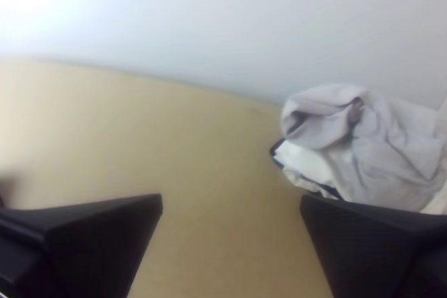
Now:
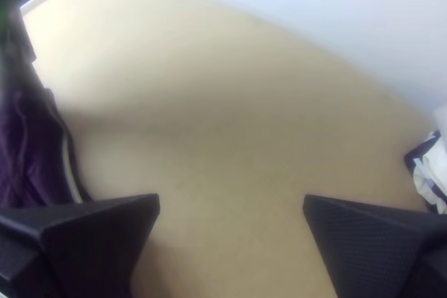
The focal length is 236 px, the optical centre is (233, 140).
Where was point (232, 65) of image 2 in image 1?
[105, 122]
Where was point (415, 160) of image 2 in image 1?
[276, 157]
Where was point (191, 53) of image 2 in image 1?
[76, 119]
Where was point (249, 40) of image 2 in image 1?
[121, 97]
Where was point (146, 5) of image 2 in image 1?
[46, 83]
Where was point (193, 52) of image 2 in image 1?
[77, 119]
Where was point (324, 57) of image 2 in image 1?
[189, 92]
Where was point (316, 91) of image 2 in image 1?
[176, 125]
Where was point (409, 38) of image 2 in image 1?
[273, 48]
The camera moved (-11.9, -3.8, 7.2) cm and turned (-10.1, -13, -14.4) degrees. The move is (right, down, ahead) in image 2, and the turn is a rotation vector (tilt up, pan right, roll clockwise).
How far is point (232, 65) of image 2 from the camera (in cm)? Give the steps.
Same point in image 1: (105, 122)
Lens distortion: too large to triangulate
Depth by eye ~ 34.1 cm
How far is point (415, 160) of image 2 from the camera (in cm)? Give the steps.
Same point in image 1: (276, 157)
Lens distortion: too large to triangulate
Depth by eye ~ 26.3 cm
